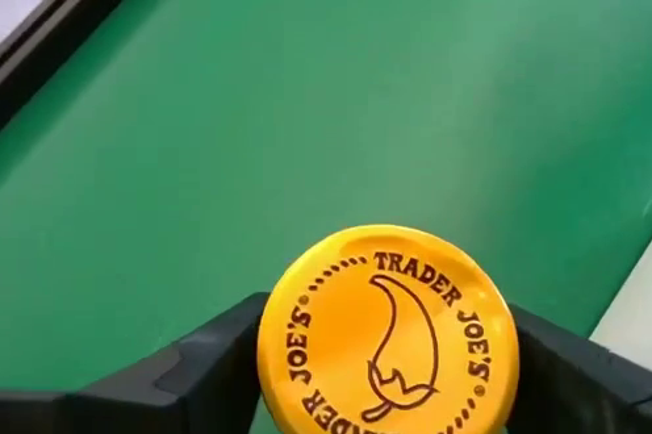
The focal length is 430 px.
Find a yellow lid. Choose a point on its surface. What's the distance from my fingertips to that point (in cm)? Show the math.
Where the fingertips would meet: at (369, 315), depth ≈ 11.0 cm
Yellow lid: at (385, 355), depth ≈ 7.8 cm
Ahead = object depth - fingertip depth = 7.8 - 11.0 = -3.2 cm
Right of the fingertips ≈ 0.0 cm
Down from the fingertips ≈ 0.2 cm
Total distance = √(ahead² + right² + down²) = √((-3.2)² + 0.0² + 0.2²) = 3.2 cm
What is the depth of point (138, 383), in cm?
6.1
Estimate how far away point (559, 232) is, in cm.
18.9
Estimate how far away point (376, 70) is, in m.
0.222
